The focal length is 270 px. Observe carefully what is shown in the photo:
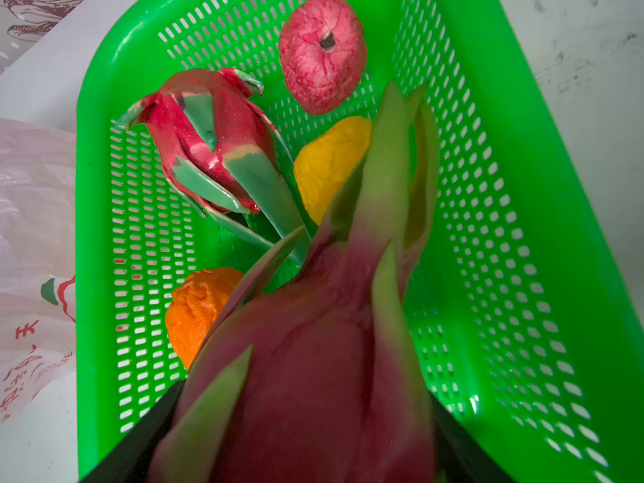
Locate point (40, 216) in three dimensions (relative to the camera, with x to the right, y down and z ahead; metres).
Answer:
(-0.206, -0.017, 0.179)

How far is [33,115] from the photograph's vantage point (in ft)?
1.239

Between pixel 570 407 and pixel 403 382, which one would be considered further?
pixel 570 407

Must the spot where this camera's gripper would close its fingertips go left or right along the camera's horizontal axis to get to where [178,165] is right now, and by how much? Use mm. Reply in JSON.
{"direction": "left", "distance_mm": 84}

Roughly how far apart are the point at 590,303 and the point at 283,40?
0.212 meters

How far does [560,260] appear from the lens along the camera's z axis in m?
0.110

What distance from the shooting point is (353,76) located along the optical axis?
197 millimetres

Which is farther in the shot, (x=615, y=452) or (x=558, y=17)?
(x=558, y=17)

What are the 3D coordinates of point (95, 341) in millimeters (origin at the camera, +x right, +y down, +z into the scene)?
(-144, 59, 160)

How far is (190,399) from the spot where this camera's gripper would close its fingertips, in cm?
4.0

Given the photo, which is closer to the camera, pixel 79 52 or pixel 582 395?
pixel 582 395

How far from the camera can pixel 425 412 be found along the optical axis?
0.225 ft

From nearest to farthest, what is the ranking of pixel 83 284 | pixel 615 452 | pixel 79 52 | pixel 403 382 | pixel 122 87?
pixel 403 382
pixel 615 452
pixel 83 284
pixel 122 87
pixel 79 52

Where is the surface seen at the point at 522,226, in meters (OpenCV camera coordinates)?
(0.082, -0.006, 0.120)

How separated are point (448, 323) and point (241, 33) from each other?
257mm

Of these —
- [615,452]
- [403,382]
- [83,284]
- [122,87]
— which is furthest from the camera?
[122,87]

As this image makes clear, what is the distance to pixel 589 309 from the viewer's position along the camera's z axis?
0.104 m

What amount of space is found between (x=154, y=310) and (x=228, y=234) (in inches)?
3.35

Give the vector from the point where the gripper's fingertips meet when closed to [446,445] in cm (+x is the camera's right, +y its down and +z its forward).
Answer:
(4.1, -0.2, -2.3)

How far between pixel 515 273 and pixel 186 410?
13.9 centimetres

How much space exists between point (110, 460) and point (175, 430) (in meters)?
0.017

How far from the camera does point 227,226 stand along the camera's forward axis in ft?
0.689

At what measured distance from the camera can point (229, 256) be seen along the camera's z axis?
0.245 m

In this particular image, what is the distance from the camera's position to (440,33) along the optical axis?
145 mm

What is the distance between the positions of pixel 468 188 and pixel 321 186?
81 mm

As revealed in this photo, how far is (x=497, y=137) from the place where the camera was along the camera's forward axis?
0.406ft

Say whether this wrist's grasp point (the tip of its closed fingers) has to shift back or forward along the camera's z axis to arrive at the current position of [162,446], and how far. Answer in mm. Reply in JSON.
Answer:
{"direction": "back", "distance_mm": 36}
